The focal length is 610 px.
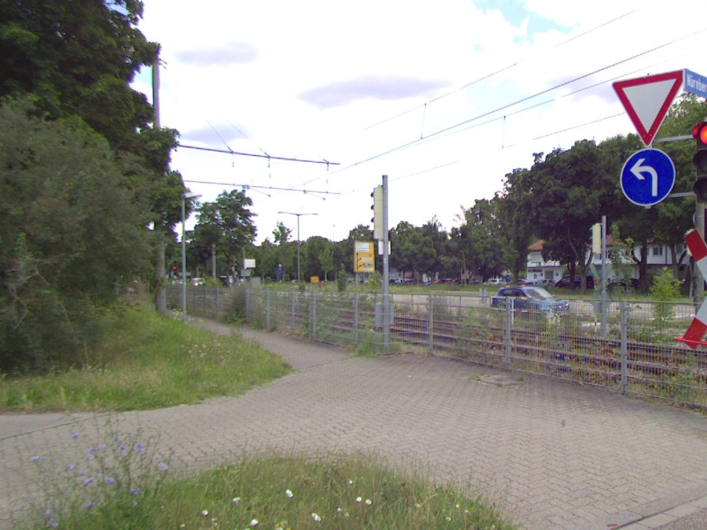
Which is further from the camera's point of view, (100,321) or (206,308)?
(206,308)

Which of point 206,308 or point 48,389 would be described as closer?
point 48,389

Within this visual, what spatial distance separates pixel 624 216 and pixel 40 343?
4964 centimetres

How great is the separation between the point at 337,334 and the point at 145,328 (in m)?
4.49

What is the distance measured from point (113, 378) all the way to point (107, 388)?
366 mm

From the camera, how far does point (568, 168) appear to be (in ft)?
165

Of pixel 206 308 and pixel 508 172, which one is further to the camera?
pixel 508 172

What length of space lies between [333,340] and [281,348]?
1.37 metres

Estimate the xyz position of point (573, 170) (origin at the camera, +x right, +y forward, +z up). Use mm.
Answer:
(18534, 50126, 7708)

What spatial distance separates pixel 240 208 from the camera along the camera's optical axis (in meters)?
78.1

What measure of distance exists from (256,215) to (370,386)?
237 feet

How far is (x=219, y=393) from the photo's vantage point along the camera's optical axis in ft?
27.6

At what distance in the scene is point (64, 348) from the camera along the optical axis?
10.1 meters

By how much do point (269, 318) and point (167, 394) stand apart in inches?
501

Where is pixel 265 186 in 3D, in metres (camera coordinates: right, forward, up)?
(-4.15, 30.44, 3.63)

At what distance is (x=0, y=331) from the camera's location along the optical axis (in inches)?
343

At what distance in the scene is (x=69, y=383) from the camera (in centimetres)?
798

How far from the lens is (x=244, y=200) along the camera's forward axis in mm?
80050

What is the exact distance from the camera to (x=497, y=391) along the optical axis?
833 centimetres

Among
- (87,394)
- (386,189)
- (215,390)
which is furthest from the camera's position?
(386,189)

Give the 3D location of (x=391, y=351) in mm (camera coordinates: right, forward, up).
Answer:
(825, 12793, -1743)

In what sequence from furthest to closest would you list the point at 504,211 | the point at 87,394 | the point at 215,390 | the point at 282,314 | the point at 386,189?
the point at 504,211, the point at 282,314, the point at 386,189, the point at 215,390, the point at 87,394

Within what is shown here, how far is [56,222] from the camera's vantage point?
892 cm
